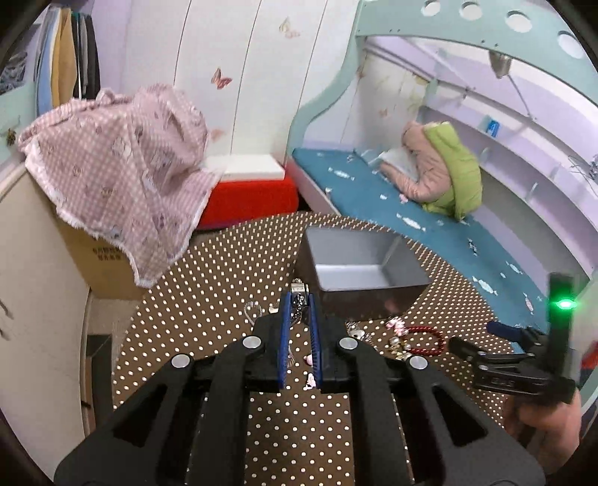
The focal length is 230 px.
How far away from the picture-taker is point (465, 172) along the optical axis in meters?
1.065

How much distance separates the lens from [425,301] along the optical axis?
30.2 centimetres

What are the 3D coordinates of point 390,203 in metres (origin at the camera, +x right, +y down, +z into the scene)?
(0.492, -0.202, 1.169)

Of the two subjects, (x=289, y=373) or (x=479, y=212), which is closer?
(x=289, y=373)

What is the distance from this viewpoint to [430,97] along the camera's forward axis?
1.475 metres

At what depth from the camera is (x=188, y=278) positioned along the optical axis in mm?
256

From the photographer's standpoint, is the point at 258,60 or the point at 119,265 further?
the point at 258,60

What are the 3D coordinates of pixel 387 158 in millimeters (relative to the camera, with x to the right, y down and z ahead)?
(587, -545, 1379)

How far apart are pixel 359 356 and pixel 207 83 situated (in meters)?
1.428

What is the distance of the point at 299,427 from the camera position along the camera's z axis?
15.5cm

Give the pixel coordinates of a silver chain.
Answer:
[297,311]

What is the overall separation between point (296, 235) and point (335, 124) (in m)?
1.408

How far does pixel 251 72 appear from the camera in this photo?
1.052m

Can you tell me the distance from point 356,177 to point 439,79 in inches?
52.34

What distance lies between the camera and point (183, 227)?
0.913 metres

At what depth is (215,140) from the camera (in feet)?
4.136

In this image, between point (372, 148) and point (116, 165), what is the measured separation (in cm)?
176.1

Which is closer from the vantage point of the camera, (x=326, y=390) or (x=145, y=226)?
(x=326, y=390)
